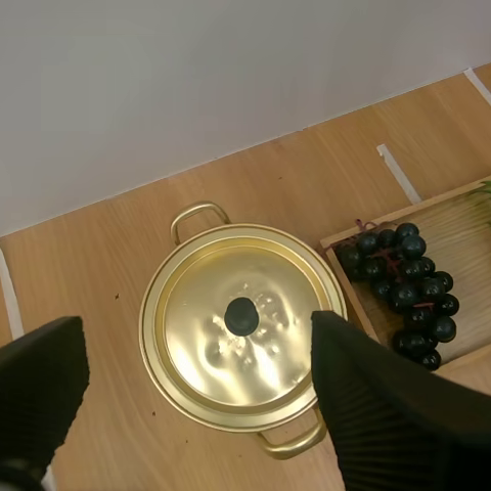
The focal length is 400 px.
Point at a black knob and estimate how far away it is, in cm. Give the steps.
Location: (240, 316)
Opposite edges: (224, 316), (258, 316)
Size in the image = 258 − 224 = 34 px
Physical size ≈ 2.7 cm
Distance = focal length × physical size / size in the image = 400 × 2.7 / 34 = 31.8 cm
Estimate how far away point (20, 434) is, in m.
0.09
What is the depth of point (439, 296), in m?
0.34
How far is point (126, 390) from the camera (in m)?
0.38
